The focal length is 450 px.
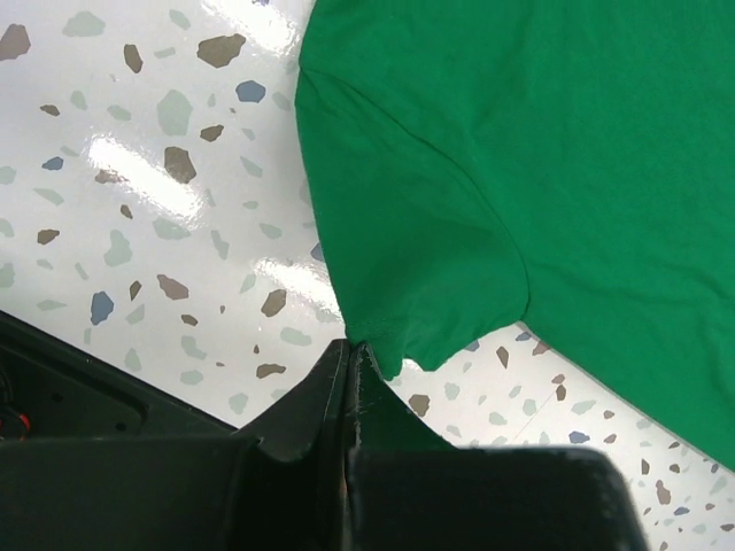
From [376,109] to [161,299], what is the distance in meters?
0.170

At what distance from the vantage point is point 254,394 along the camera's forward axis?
11.82 inches

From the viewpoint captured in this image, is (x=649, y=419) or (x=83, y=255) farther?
(x=649, y=419)

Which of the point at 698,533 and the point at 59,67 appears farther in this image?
the point at 698,533

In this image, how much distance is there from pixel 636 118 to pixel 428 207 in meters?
0.156

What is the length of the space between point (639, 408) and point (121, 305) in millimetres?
386

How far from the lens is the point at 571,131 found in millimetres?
283

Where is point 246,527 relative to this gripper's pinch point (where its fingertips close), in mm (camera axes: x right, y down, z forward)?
(-3, -3, -110)

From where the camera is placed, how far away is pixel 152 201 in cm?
25.6

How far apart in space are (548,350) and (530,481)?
323 mm

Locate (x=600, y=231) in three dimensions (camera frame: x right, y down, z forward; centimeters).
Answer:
(15.5, -3.3, 30.7)

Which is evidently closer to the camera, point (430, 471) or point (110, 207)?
point (430, 471)

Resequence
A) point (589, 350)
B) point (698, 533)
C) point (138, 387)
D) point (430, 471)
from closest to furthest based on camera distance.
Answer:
point (430, 471), point (138, 387), point (589, 350), point (698, 533)

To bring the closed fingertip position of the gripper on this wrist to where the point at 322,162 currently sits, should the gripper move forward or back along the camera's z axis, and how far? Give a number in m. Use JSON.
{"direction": "forward", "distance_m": 0.094}

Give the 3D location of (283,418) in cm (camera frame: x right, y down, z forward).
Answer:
(-1.7, 2.6, 8.5)

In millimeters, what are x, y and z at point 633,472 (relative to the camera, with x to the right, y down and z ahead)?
(222, 166, 380)

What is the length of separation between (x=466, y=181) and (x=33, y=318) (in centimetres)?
26.8

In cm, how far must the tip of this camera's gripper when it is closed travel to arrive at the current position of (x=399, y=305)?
11.0

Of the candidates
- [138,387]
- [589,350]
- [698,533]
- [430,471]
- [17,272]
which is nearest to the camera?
[430,471]

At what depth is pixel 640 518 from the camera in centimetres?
39.6

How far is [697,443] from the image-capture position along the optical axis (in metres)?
0.370

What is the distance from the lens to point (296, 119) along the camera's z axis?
25.1cm

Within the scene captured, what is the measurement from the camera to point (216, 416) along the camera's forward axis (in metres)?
0.300

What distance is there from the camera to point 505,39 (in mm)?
262

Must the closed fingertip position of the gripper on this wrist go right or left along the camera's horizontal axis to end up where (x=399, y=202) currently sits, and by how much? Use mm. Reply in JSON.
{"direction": "right", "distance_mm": 22}

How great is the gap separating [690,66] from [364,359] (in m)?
0.306

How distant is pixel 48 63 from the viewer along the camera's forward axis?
0.753ft
